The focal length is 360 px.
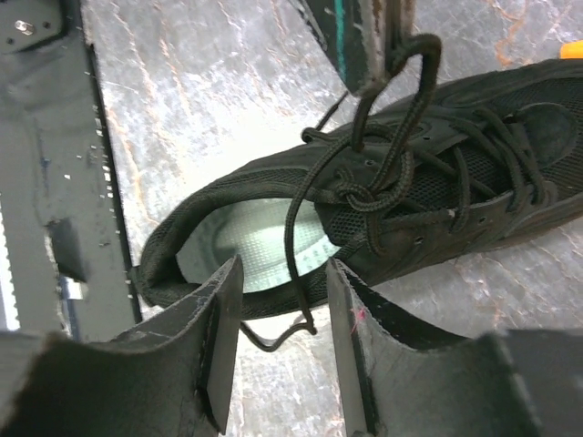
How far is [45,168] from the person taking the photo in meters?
0.308

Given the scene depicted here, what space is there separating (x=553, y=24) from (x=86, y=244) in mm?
373

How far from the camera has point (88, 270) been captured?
0.295 m

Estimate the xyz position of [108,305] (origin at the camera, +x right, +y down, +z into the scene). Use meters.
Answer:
(-0.148, 0.071, 0.290)

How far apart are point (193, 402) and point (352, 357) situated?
0.039m

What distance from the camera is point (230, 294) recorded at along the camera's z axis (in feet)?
0.369

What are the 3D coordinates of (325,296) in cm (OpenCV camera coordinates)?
(1.6, 3.5, 16.0)

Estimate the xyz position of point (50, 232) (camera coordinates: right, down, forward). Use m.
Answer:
(-0.206, 0.011, 0.303)

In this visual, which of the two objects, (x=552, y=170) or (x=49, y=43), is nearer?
(x=552, y=170)

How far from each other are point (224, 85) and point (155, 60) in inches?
2.64

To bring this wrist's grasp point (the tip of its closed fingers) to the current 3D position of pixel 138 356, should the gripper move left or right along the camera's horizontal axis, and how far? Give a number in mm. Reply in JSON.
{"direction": "left", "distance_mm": 17}

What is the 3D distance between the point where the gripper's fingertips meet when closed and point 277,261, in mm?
60

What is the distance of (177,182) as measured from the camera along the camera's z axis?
28.0cm

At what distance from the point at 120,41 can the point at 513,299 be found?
0.355m

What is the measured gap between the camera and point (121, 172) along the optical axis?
0.960ft

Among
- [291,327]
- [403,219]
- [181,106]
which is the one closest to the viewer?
[403,219]

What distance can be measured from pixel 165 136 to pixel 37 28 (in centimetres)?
15.7

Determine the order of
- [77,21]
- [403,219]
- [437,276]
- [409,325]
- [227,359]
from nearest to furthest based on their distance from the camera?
[409,325] → [227,359] → [403,219] → [437,276] → [77,21]

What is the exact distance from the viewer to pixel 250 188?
0.166 metres

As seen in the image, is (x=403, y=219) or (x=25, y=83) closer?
(x=403, y=219)

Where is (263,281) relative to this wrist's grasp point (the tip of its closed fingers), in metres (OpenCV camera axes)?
(-0.013, 0.015, 0.058)

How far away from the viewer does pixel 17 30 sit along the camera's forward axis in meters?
0.311

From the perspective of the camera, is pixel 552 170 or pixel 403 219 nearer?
pixel 403 219

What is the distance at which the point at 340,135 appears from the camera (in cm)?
17.8

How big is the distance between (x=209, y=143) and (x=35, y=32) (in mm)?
193

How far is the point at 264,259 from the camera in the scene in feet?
0.686

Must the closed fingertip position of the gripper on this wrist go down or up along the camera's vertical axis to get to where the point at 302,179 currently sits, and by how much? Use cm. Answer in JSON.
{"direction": "up", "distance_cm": 3.8}
